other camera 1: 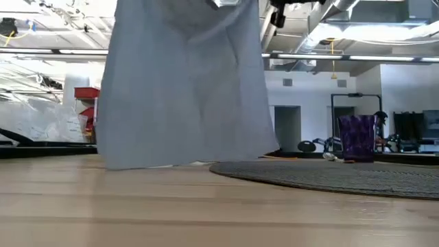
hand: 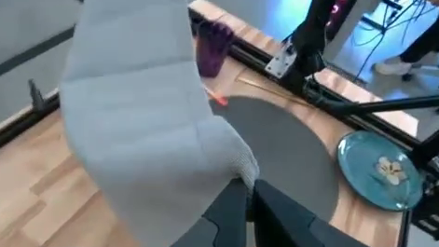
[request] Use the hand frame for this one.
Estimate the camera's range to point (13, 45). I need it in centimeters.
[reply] The camera is separated from point (13, 45) by 201.7 cm.
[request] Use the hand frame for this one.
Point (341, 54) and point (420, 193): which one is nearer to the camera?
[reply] Comparing point (341, 54) with point (420, 193), the nearer to the camera is point (420, 193).
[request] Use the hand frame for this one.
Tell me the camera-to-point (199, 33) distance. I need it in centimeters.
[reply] Point (199, 33) has a depth from the camera of 72.0 cm.
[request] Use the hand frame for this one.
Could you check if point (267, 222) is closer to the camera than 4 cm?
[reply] no
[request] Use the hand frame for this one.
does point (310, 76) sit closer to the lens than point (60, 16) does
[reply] yes
